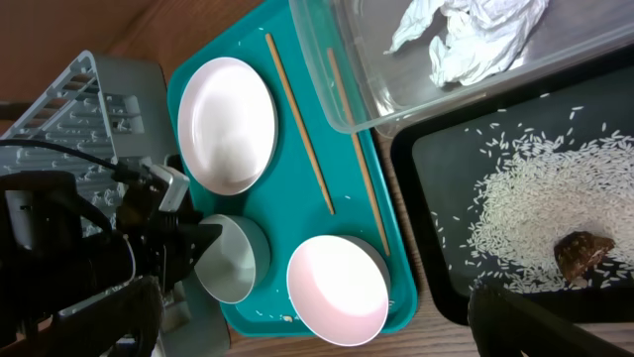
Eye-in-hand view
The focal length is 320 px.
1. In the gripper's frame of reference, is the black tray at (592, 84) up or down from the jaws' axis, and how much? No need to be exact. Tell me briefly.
Estimate: 3 cm up.
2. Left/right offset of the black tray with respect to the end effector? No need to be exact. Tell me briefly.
Roughly 22 cm to the right for the black tray.
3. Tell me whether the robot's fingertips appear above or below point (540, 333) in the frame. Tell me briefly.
The robot's fingertips appear above point (540, 333) in the frame.
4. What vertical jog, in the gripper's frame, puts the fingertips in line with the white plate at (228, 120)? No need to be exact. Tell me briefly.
The gripper should go 4 cm down.
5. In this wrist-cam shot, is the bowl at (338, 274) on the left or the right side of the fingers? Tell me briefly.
Right for the bowl at (338, 274).
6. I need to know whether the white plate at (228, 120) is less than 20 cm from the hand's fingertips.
no
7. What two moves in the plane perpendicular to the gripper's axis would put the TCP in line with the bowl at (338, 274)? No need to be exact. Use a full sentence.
It's 3 cm to the right and 19 cm down in the gripper's frame.
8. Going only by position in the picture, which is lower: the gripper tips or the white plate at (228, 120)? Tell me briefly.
In the picture, the gripper tips appear lower than the white plate at (228, 120).
